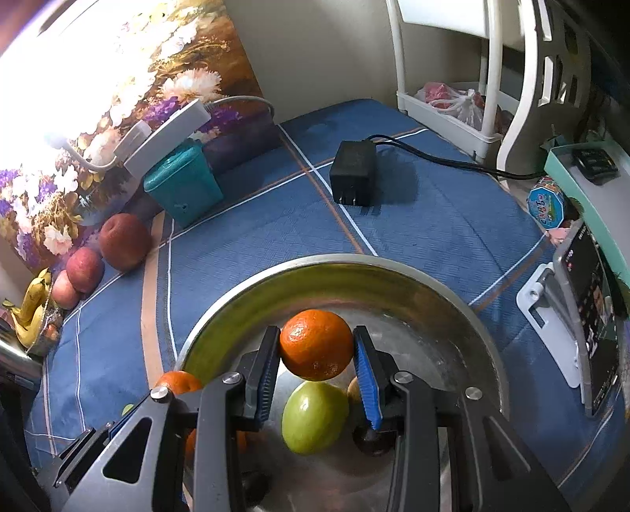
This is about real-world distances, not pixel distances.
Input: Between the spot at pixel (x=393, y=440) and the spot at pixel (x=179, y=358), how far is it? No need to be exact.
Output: ~160 mm
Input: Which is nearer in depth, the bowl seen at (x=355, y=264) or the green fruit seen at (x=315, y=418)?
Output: the green fruit
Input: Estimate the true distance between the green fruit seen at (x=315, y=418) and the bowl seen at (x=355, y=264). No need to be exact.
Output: ~102 mm
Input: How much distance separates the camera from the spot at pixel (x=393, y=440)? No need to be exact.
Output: ~116 mm
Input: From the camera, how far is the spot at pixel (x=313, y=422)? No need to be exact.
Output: ~114 mm
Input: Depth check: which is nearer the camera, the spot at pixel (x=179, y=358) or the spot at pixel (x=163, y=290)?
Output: the spot at pixel (x=179, y=358)
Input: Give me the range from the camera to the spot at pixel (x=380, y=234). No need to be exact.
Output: ~209 mm
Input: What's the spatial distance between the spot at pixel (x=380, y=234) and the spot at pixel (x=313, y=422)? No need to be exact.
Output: ~161 mm
